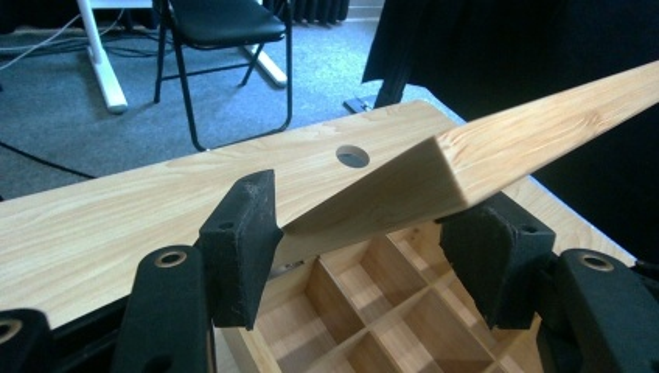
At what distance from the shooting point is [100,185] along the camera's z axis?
0.365 meters

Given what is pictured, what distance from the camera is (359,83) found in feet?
6.088

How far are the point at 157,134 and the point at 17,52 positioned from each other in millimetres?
754

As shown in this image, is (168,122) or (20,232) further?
(168,122)

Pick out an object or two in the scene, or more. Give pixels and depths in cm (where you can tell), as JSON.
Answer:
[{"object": "worktop", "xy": [117, 226], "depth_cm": 33.6}, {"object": "box", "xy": [373, 310]}, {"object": "lid", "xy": [467, 163]}]

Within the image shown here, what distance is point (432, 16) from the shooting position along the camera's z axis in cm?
135.1

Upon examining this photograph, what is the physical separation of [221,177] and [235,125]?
104.3cm

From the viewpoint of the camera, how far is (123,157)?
1.155 meters

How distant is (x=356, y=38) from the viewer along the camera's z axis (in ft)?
7.494

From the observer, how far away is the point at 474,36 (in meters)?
1.309

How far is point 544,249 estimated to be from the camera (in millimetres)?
71

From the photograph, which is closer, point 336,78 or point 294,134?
point 294,134

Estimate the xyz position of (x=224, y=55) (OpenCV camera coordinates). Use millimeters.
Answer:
(-529, -670, 1717)

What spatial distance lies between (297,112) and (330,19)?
1174mm

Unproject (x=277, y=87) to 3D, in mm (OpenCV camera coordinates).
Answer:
(-246, -480, 1645)

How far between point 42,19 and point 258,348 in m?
1.998

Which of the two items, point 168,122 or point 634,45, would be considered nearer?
point 634,45

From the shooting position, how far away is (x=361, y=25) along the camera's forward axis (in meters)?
2.469
